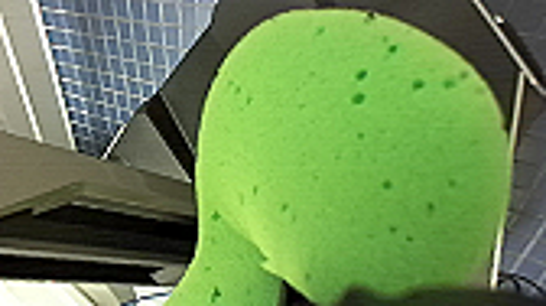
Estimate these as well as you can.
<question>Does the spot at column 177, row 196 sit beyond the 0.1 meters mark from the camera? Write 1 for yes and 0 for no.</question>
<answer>1</answer>
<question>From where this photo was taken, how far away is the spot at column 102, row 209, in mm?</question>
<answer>223</answer>
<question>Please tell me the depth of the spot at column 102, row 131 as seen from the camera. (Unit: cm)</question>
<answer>97.5</answer>
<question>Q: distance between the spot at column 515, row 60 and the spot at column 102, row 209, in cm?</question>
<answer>35.4</answer>
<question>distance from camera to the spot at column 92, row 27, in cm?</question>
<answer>78.9</answer>
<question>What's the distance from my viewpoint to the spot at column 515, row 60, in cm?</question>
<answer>23.0</answer>
